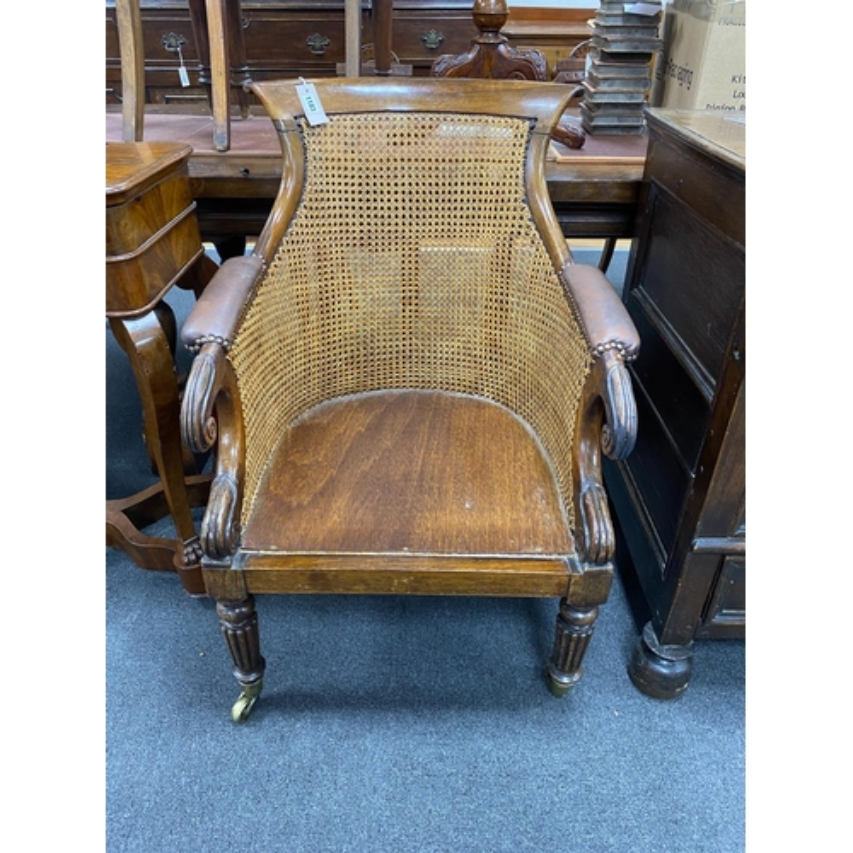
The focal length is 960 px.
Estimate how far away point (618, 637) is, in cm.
175.5
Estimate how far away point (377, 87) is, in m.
1.547
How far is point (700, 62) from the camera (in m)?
1.820
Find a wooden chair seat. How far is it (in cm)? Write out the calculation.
Location: (410, 500)
Edges: (260, 493), (563, 507)
Size in pixels = √((563 − 260)² + (507 − 493)²) = 303 px
Actual size ≈ 46.2 cm
Distance from the camera = focal length × actual size / size in pixels = 960 × 46.2 / 303 = 146.4 cm
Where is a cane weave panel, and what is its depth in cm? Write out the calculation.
Location: (410, 284)
Edges: (236, 365), (533, 226)
Size in pixels = √((533 − 236)² + (365 − 226)²) = 328 px
Actual size ≈ 54.8 cm
Distance from the camera = focal length × actual size / size in pixels = 960 × 54.8 / 328 = 160.4 cm
